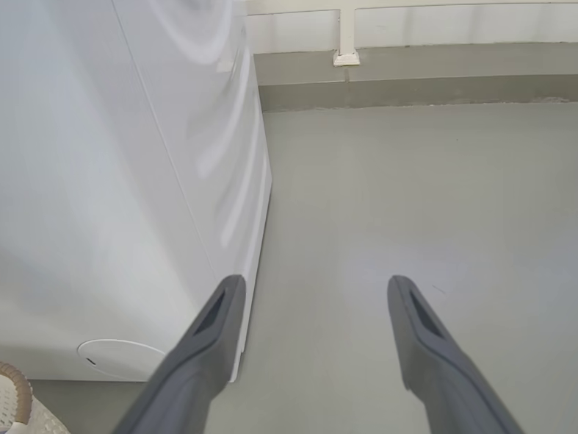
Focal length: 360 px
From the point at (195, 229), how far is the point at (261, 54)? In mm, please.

894 millimeters.

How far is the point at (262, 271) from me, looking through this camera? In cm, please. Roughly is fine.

56 centimeters.

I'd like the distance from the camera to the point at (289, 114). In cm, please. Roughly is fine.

95 centimeters.

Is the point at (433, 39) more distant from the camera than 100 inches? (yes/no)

No.

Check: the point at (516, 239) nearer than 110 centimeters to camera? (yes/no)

Yes.

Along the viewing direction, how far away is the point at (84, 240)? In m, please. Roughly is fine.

0.26 meters.

